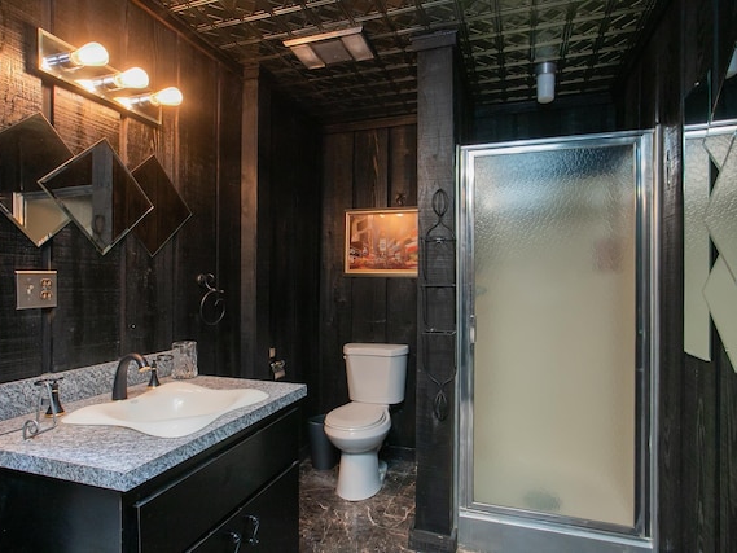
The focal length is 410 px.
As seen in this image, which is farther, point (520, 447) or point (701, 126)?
point (520, 447)

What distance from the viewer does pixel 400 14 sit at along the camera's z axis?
71.2 inches

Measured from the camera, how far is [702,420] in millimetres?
1304

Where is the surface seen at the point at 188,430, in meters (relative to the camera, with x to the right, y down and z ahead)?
(-0.46, 0.39, 1.04)

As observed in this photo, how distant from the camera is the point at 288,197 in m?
2.68

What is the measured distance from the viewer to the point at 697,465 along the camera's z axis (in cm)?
134

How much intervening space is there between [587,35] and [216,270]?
2138 millimetres

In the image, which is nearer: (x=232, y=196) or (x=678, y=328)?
(x=678, y=328)

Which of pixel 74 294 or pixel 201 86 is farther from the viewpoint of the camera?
pixel 201 86

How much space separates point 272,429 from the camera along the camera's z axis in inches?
53.2

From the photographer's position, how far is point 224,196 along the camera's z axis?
2.16 metres

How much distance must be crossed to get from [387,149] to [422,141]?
1000 millimetres

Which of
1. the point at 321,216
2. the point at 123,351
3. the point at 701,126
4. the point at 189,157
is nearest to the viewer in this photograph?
the point at 701,126

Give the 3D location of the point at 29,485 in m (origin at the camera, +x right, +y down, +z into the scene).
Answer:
(-0.78, 0.48, 0.95)

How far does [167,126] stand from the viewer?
1.80 metres

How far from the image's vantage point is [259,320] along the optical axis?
7.60 ft

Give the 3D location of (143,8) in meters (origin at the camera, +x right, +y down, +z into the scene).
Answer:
(-0.92, -1.10, 1.68)

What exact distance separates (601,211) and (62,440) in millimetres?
2142

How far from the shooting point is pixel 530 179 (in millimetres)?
1957

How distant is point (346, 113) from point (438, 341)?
1.83m

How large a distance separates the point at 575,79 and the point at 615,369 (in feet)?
5.44

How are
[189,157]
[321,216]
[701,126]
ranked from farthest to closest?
[321,216] > [189,157] > [701,126]

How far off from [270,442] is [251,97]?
1856 millimetres
